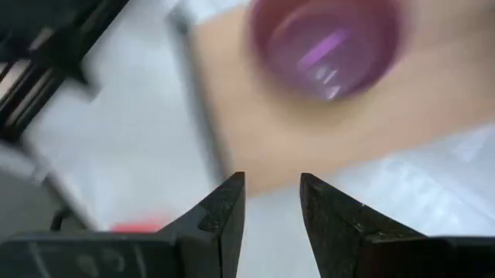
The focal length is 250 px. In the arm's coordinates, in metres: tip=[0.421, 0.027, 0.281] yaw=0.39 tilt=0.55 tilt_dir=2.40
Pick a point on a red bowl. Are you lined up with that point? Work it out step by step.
Red bowl: pixel (326, 41)
Going straight down, the gripper lands at: (302, 177)
Error right in the image: about 0.030 m
Error up in the image: about 0.118 m
Image right, in the arm's axes = (cos(yaw), sin(yaw)) = (cos(0.39), sin(0.39)) = (0.925, 0.380)
Image up, in the arm's axes = (-sin(yaw), cos(yaw)) = (-0.380, 0.925)
Move = error right * image right + error up * image up = 0.030 * (0.925, 0.380) + 0.118 * (-0.380, 0.925) = (-0.017, 0.121) m
New position = tip + move = (0.421, 0.027) + (-0.017, 0.121) = (0.404, 0.148) m
Distance to move = sqrt((-0.017)^2 + 0.121^2) = 0.122 m
Lined up (within 0.02 m)? 0.122 >= 0.02, so no
